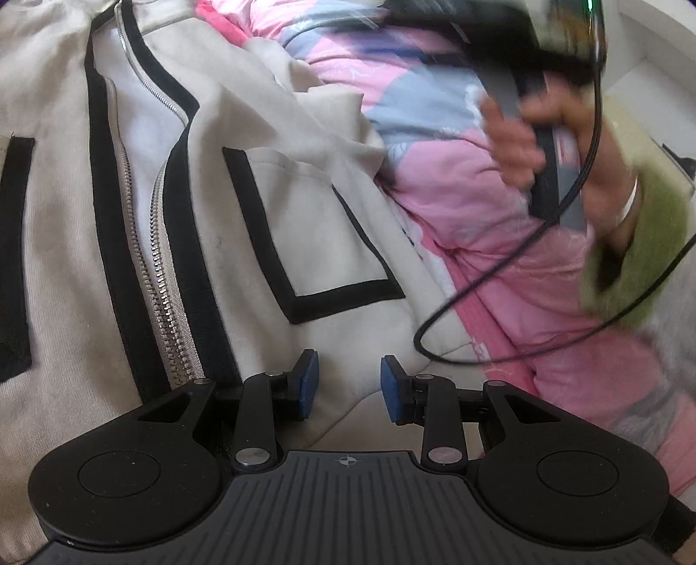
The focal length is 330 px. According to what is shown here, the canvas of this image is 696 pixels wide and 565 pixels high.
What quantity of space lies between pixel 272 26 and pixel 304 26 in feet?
0.278

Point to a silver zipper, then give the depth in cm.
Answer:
[161,286], 12.0 cm

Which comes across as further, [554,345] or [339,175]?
[554,345]

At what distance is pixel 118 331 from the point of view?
0.319 ft

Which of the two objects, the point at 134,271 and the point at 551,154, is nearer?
the point at 134,271

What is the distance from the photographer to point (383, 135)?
0.450 meters

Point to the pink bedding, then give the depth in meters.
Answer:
(479,226), 0.413 meters

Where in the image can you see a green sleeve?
(631, 244)

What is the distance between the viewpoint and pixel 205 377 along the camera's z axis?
0.116 m

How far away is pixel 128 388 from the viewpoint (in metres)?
0.089

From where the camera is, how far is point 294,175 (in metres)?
0.219

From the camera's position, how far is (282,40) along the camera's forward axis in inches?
18.76

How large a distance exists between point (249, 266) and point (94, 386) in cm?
9.6

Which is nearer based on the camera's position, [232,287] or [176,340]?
[176,340]

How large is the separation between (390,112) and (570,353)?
0.444 meters

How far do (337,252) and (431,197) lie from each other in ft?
0.875

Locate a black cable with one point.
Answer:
(477, 284)

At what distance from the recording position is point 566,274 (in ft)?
1.215

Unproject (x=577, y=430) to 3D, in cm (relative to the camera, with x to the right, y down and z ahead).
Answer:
(5.8, 3.6, 6.1)

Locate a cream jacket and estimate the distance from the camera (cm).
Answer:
(209, 183), 15.4 cm

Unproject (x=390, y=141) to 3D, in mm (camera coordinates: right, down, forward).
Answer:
(62, -214, 445)

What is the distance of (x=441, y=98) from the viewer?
43.1cm
